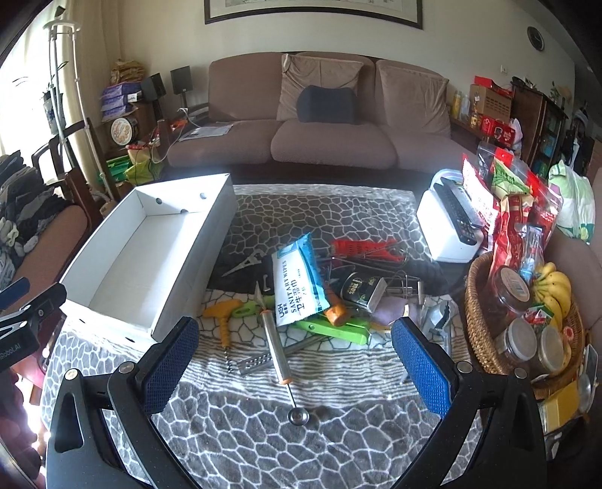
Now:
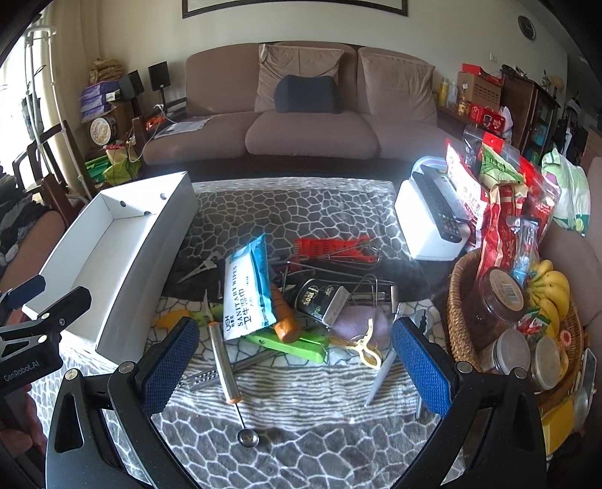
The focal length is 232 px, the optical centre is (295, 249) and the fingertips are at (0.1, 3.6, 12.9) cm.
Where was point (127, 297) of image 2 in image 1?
[182, 286]
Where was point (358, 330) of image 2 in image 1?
[393, 317]
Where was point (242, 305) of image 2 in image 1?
[295, 294]
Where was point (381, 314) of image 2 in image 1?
[411, 304]
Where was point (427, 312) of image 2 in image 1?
[450, 303]
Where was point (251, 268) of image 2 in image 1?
[302, 262]
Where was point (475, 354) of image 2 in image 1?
[490, 337]
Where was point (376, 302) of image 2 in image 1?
[405, 295]
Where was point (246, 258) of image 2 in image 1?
[295, 254]
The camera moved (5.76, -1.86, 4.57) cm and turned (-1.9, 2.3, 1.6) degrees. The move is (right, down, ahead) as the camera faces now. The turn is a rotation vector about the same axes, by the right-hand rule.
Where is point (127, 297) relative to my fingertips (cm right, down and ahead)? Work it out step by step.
In image 1: (182, 286)
Lens distortion: too large to triangulate
Estimated depth ~ 25.3 cm
Right of the camera ~ -23.2 cm
Down from the camera ~ 6.6 cm
Offset = (right, down, depth) - fingertips = (-23.2, 6.6, 25.3) - (0.1, 3.6, 12.9) = (-23.3, 3.0, 12.4) cm
Between the fingers? no
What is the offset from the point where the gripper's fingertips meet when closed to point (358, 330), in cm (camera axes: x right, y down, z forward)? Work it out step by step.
In image 1: (393, 317)
Lens distortion: too large to triangulate
Estimated depth ~ 29.1 cm
Right of the camera ~ 8.4 cm
Down from the camera ~ 10.9 cm
Offset = (right, down, depth) - fingertips = (8.4, 10.9, 29.1) - (0.1, 3.6, 12.9) = (8.3, 7.3, 16.2) cm
Between the fingers? no
